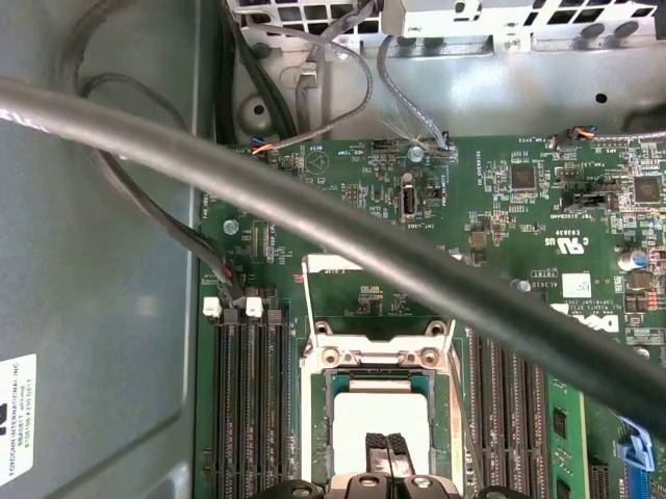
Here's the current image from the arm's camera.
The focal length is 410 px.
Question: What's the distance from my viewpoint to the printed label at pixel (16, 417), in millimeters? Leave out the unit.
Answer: 102

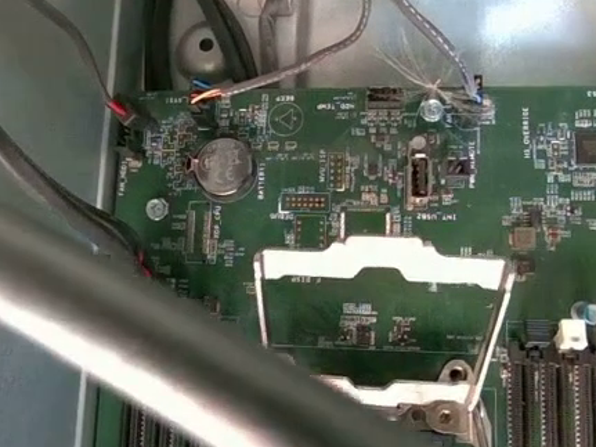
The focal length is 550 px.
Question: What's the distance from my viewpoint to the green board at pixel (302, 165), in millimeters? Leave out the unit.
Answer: 190

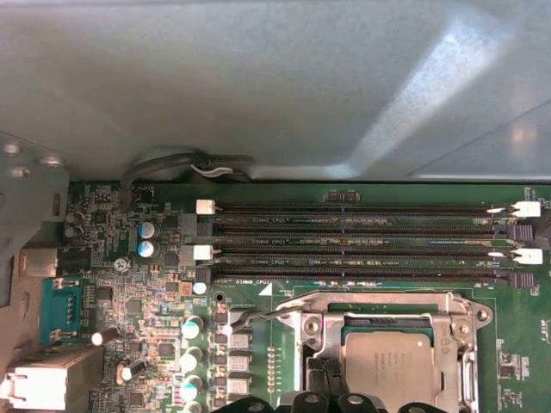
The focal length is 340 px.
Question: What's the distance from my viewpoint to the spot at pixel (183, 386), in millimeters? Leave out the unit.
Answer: 157

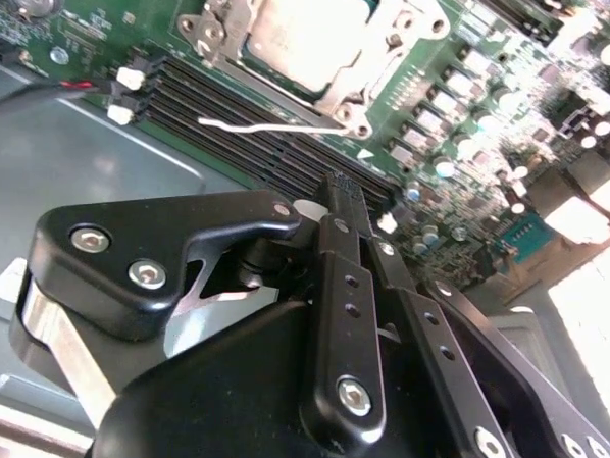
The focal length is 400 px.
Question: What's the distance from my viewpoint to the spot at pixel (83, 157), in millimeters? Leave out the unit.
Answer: 185

